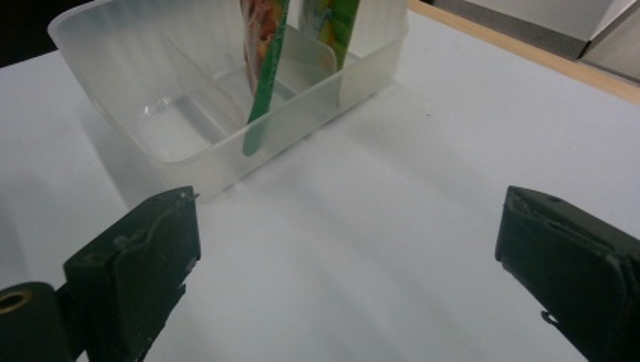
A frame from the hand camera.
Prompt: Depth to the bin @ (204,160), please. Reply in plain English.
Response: 198 mm or so.

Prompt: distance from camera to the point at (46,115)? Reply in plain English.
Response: Maybe 306 mm.

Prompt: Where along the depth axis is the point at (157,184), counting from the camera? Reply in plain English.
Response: Roughly 245 mm from the viewpoint.

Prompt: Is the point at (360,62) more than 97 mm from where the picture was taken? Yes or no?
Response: Yes.

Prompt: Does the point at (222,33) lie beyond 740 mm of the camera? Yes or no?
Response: No.

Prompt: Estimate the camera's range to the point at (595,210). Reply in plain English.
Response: Somewhere near 211 mm.

